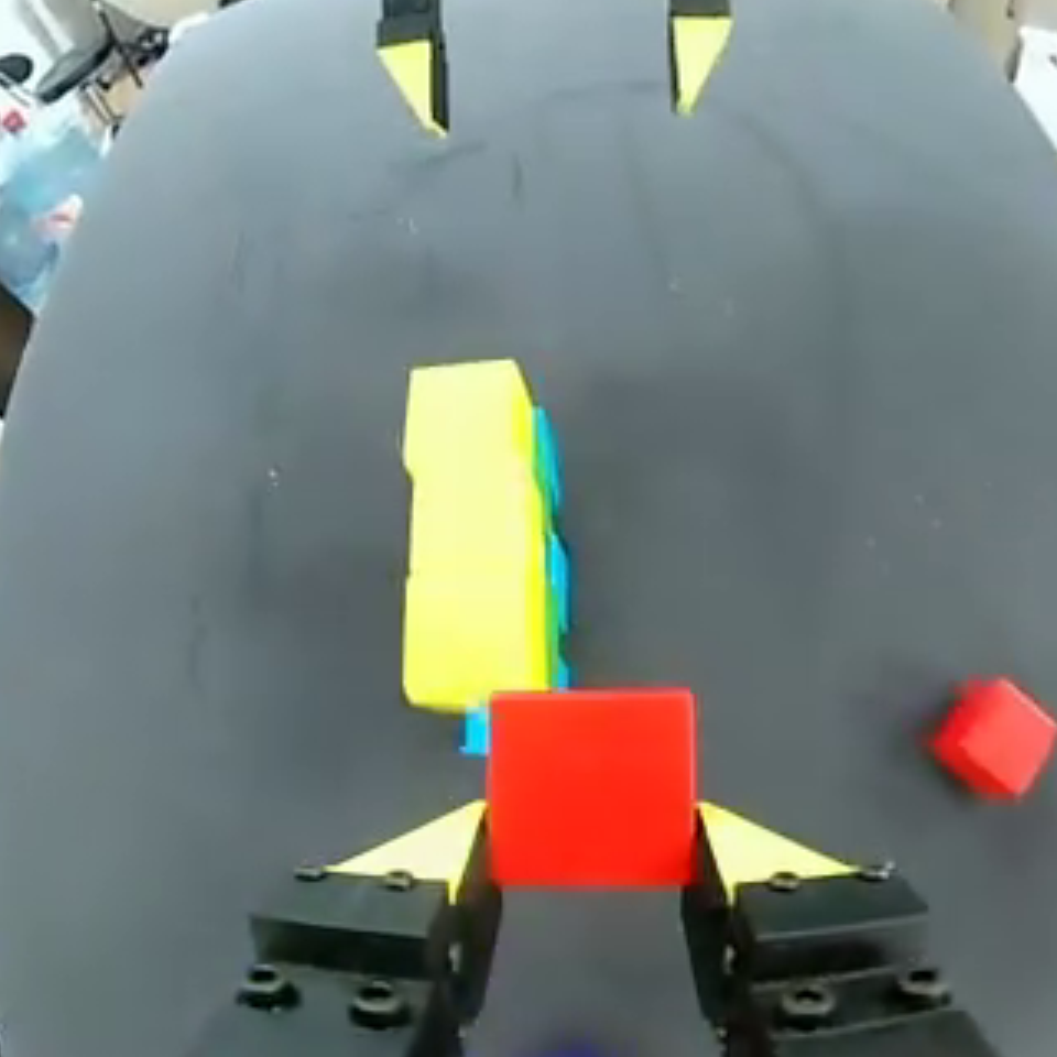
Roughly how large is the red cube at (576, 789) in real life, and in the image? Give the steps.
Physical size ≈ 3.0 cm
Opposite edges: (490, 789), (692, 789)
Size in pixels = 692 − 490 = 202 px
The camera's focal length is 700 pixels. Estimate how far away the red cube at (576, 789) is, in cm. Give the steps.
Depth = focal length × physical size ÷ size in pixels = 700 × 3.0 ÷ 202 = 10.4 cm
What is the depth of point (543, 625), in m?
0.185
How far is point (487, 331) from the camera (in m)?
0.298
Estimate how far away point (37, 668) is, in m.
0.268
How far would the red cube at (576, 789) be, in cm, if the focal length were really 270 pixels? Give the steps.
Depth = focal length × physical size ÷ size in pixels = 270 × 3.0 ÷ 202 = 4.0 cm
